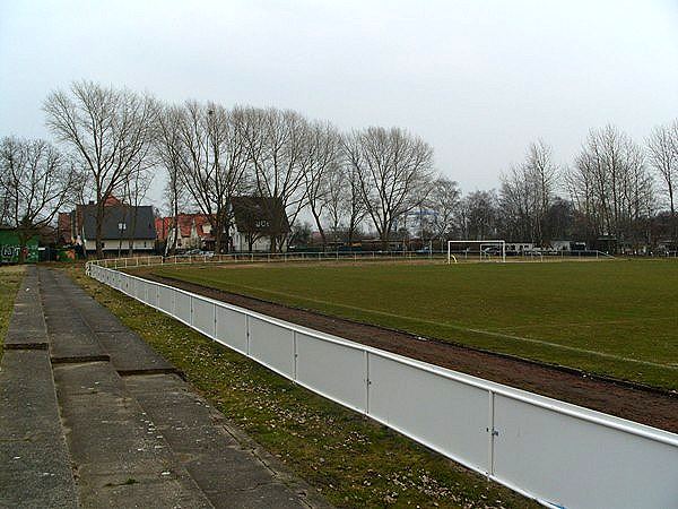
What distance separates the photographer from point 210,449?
7070mm

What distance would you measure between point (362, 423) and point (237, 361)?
16.2ft

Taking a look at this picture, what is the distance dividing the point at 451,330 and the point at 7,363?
9565mm

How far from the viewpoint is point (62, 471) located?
521 centimetres

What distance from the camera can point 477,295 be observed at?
26297 millimetres

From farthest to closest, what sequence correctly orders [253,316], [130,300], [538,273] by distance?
[538,273] → [130,300] → [253,316]

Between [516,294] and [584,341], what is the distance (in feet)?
39.1

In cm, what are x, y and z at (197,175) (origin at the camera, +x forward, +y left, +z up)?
(7438, 1496, 828)

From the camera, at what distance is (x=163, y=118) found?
236ft

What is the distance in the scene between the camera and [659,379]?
33.9 ft

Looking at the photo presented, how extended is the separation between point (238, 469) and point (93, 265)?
137ft

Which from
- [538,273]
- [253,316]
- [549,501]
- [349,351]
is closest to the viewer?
[549,501]

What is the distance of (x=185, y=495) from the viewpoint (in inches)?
199

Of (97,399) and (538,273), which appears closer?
(97,399)

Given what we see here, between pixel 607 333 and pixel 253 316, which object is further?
pixel 607 333

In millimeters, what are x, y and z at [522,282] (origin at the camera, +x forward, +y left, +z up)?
(33812, -8804, -1327)

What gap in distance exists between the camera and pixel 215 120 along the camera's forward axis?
7425 centimetres

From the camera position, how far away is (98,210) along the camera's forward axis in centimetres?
6544

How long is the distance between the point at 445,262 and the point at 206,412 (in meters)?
58.5

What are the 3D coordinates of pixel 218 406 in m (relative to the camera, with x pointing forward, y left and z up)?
(9.38, 1.60, -2.02)

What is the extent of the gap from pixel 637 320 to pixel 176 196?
63.7 m

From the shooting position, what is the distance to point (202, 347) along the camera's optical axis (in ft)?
46.4

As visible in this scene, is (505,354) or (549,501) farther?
(505,354)
